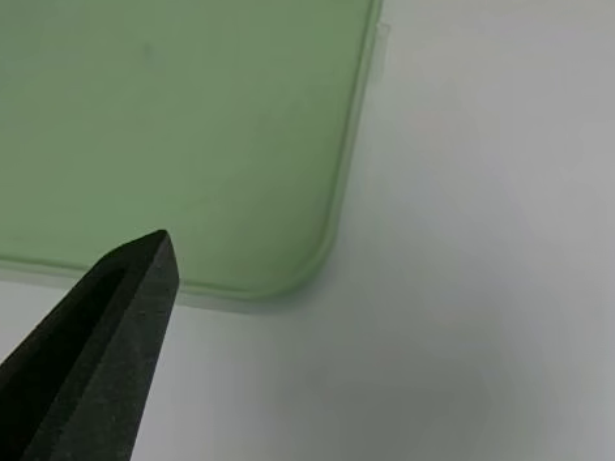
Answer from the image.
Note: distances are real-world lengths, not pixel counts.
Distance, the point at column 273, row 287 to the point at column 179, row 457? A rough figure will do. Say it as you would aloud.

Eight centimetres.

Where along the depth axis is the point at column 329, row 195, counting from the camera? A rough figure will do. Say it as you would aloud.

Thirty-six centimetres.

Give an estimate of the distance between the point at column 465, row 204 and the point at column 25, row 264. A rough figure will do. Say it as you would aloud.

Nineteen centimetres.

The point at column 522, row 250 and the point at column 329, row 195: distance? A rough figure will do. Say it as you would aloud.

Eight centimetres.

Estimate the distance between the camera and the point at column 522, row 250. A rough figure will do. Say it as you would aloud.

Thirty-four centimetres.

